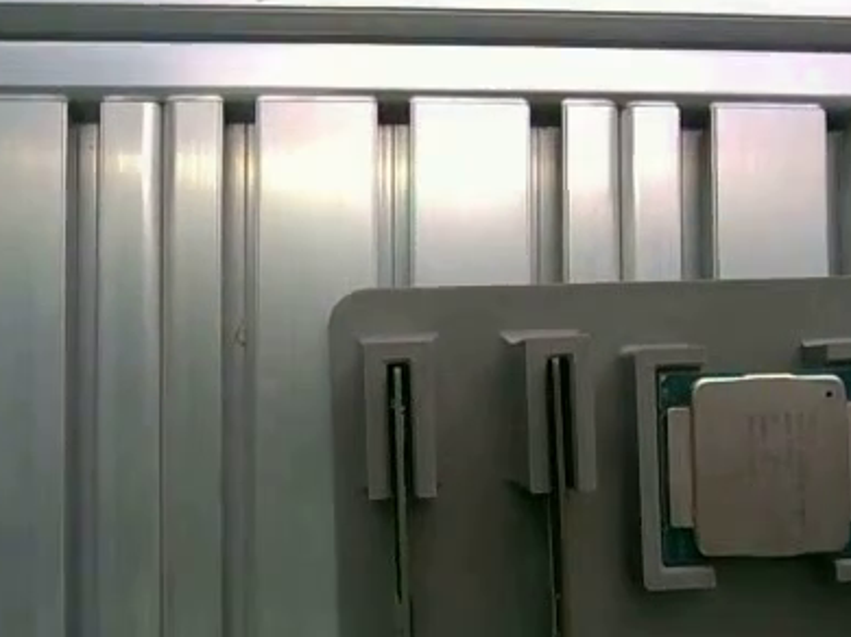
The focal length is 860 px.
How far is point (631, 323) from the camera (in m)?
0.217
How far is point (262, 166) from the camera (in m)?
0.220
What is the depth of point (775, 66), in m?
0.228
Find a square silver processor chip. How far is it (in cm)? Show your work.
Pixel: (773, 494)
Endpoints: (771, 376), (771, 555)
Apparent span = 555 - 376 = 179 px
True span: about 4.2 cm
Distance = focal length * true span / apparent span = 860 * 4.2 / 179 = 20.2 cm
